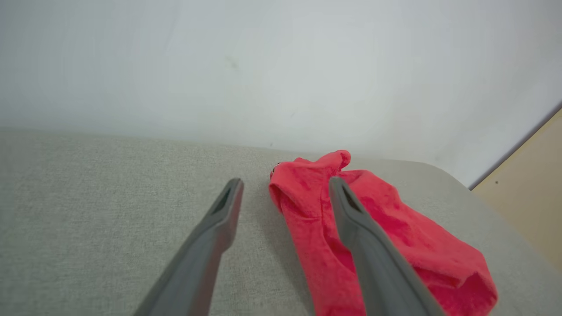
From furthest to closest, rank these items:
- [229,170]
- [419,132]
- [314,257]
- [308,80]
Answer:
1. [419,132]
2. [308,80]
3. [229,170]
4. [314,257]

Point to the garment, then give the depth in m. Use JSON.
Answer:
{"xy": [395, 228], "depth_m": 0.201}

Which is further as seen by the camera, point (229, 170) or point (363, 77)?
point (363, 77)

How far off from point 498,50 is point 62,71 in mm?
1061

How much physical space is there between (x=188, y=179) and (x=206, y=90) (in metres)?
0.249

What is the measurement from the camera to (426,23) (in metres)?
0.479

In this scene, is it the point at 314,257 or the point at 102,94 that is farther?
the point at 102,94

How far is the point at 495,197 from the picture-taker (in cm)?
101.6

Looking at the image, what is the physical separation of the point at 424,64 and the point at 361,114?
0.674ft

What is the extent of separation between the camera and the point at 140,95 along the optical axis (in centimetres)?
39.0

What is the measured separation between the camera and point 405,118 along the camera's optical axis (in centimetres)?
65.4

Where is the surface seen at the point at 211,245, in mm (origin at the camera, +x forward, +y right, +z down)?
(73, -24, 27)

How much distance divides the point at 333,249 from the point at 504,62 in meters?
0.908

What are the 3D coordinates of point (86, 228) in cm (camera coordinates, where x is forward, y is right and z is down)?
(16.4, -15.6, 4.9)

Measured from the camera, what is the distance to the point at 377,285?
0.063m

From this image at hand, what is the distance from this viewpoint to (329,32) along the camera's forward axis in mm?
427

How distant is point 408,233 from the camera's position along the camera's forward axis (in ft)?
0.659

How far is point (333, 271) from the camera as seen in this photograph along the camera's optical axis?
158 mm
